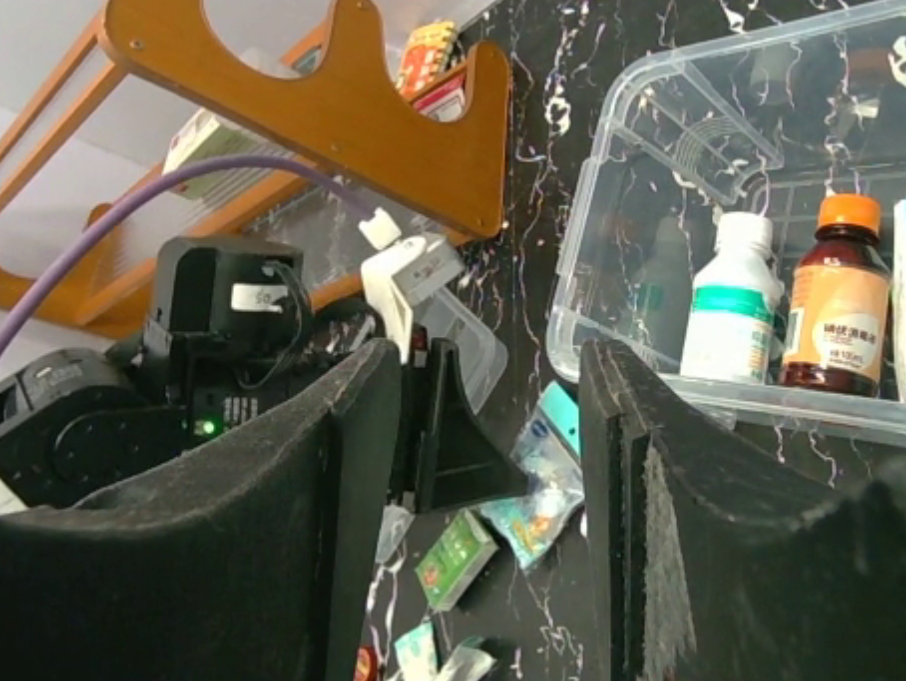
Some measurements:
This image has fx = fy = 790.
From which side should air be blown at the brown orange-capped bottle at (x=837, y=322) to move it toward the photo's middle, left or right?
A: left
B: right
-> B
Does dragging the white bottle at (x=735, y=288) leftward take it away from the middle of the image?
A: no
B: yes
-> A
